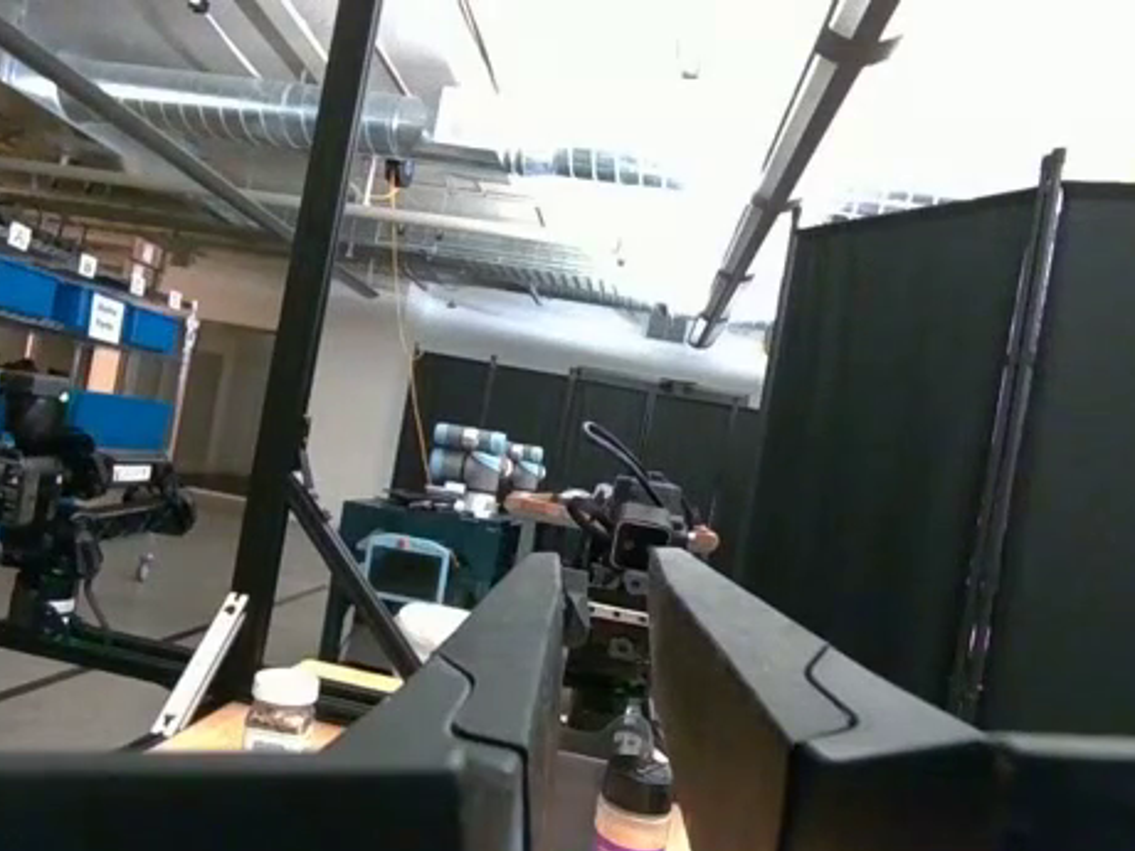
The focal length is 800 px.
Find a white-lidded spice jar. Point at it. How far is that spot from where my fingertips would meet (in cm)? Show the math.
Where the fingertips would meet: at (601, 584), depth ~ 10.9 cm
White-lidded spice jar: at (280, 719), depth ~ 54.9 cm
Ahead = object depth - fingertip depth = 54.9 - 10.9 = 44.0 cm
Right of the fingertips ~ -17.9 cm
Down from the fingertips ~ 16.8 cm
Total distance = sqrt(ahead**2 + right**2 + down**2) = sqrt(44.0**2 + (-17.9)**2 + 16.8**2) = 50.4 cm
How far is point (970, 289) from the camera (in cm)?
140.9
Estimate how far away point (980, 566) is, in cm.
131.0
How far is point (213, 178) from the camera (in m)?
4.13
